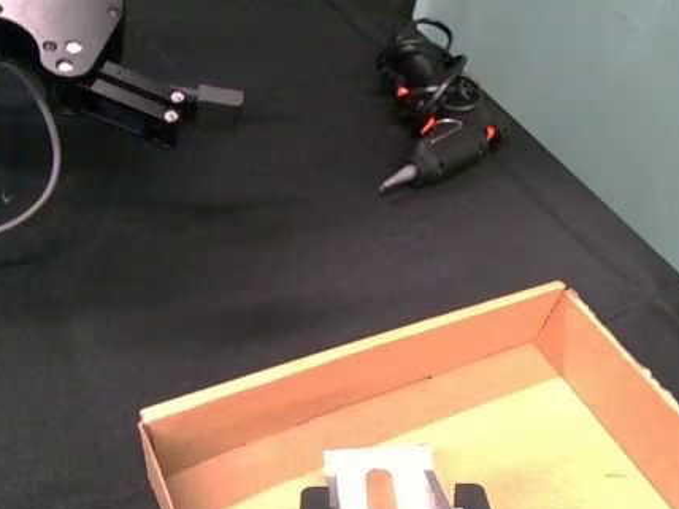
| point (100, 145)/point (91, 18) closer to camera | Point (91, 18). |
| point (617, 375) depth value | 278 millimetres. |
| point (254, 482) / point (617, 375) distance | 168 millimetres. |
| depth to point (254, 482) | 239 millimetres. |
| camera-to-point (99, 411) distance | 250 millimetres. |
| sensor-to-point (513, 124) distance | 485 millimetres. |
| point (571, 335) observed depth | 298 millimetres. |
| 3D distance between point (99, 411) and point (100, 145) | 183 millimetres. |
